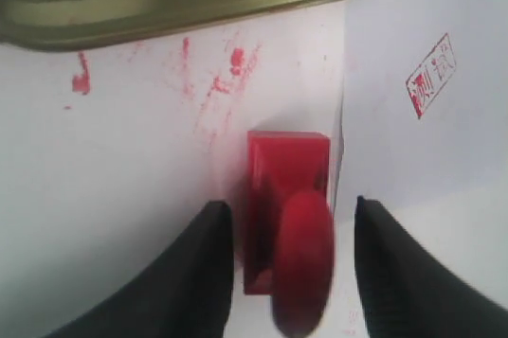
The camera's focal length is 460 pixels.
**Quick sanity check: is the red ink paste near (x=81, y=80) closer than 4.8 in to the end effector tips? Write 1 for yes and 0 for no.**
1

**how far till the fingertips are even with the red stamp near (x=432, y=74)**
roughly 0.097 m

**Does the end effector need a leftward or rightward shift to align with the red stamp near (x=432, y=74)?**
right

